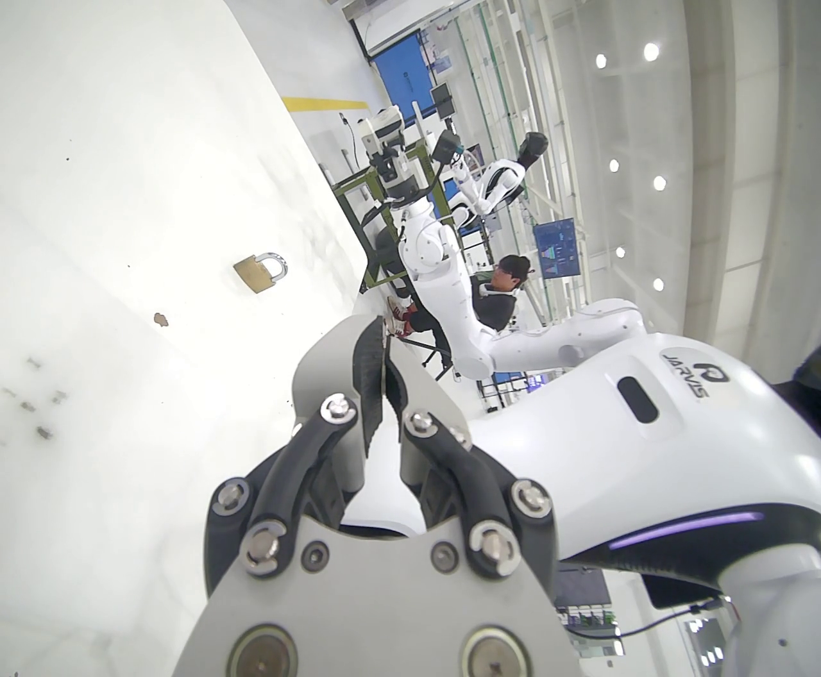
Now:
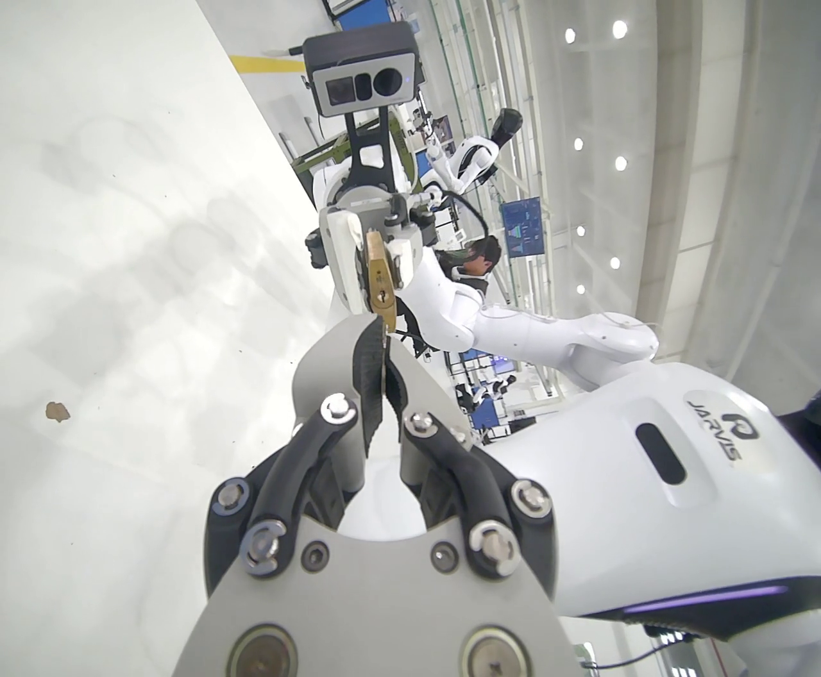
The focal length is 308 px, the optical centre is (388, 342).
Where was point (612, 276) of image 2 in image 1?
[656, 298]
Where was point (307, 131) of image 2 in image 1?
[344, 161]
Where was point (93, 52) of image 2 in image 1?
[186, 86]
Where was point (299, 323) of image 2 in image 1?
[329, 303]
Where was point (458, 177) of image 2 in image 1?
[485, 198]
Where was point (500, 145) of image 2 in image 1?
[526, 166]
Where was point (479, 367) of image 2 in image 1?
[512, 390]
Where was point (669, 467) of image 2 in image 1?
[644, 409]
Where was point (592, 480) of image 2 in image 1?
[575, 426]
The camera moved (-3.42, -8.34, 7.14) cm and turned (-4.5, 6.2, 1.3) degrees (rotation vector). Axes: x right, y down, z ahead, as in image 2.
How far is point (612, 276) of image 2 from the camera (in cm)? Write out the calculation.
In image 1: (656, 298)
Lens distortion: too large to triangulate
Estimated depth ≈ 500.5 cm
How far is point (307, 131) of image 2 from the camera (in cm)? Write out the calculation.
In image 1: (344, 161)
Lens distortion: small
Without the rotation = (344, 161) rotated by (4.5, -6.2, -1.3) degrees = (301, 124)
Shift in y = 124 - 131 = -7 px, too small to triangulate
Estimated depth ≈ 245.8 cm
